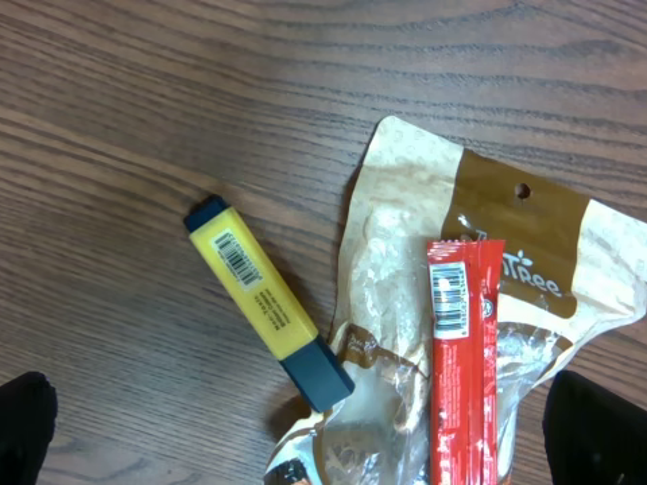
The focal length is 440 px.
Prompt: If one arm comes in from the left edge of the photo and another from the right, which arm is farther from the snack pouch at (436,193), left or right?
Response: left

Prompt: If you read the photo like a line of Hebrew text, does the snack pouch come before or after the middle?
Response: before

